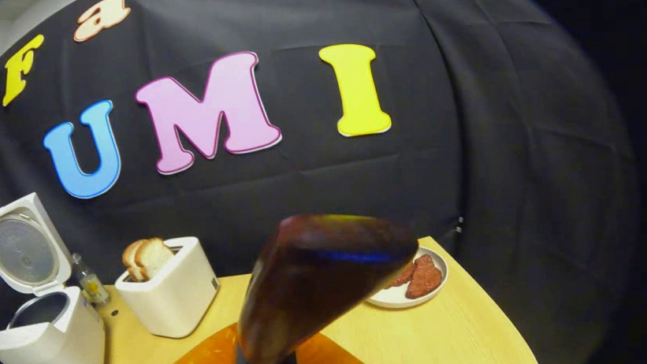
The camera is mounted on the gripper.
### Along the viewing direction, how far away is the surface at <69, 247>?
Approximately 51.8 cm.

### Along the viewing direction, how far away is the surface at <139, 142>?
Approximately 55.6 cm.

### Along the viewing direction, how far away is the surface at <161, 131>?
Approximately 56.5 cm.

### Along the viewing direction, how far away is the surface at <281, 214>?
Approximately 66.9 cm.

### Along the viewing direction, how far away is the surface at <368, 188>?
Approximately 69.8 cm.

